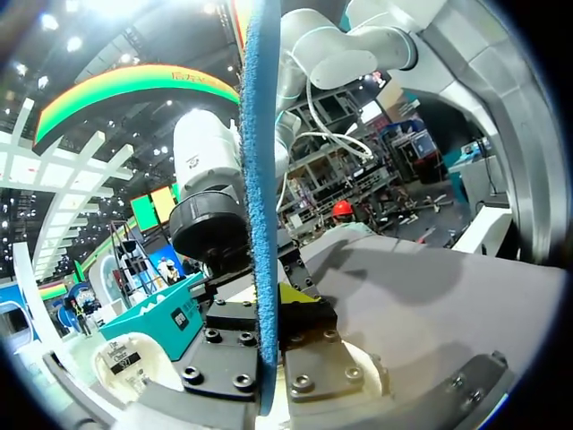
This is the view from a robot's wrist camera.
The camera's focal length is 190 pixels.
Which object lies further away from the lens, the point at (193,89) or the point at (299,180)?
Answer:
point at (193,89)
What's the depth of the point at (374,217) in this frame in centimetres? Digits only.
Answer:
253
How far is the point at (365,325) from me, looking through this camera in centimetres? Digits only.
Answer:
22
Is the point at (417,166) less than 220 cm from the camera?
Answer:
No.
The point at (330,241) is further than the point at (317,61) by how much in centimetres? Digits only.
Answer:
51
